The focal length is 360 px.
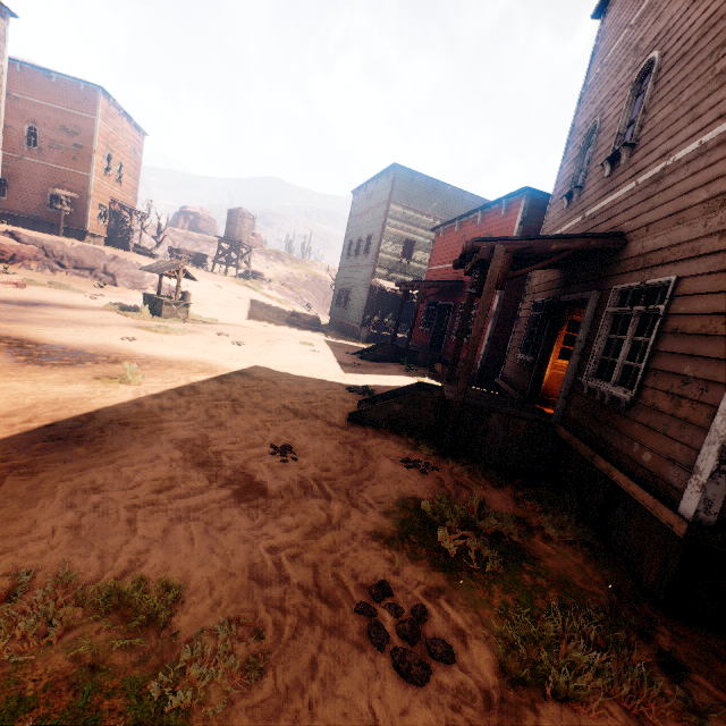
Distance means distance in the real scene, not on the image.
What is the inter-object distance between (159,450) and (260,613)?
2.66 m

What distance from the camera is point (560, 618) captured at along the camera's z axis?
284cm

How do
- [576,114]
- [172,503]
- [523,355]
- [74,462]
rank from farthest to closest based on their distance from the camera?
[576,114]
[523,355]
[74,462]
[172,503]

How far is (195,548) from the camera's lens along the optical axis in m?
3.06

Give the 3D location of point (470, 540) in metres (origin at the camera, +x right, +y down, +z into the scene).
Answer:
(1.15, 1.90, 3.88)

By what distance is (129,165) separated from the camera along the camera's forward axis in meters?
32.3

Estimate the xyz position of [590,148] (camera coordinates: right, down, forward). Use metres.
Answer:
(5.16, -4.88, 8.24)

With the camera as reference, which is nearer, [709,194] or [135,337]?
[709,194]

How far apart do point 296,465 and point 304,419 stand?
193 cm

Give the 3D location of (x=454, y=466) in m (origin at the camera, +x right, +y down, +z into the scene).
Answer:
(1.52, 1.73, 6.05)

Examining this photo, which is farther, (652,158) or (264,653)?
(652,158)

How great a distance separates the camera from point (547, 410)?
7547 mm

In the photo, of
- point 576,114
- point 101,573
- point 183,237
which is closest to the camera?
point 101,573

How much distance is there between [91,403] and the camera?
17.7ft

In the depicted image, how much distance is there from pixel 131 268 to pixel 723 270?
27.6 metres

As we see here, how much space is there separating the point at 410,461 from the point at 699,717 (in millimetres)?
3812

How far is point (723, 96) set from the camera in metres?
4.16

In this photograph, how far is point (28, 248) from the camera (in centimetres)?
2186

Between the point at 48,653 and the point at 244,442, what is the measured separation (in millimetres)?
3142

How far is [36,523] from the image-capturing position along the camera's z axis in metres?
3.01

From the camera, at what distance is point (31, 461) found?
3.77m

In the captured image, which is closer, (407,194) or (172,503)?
(172,503)

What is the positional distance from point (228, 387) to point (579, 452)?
259 inches
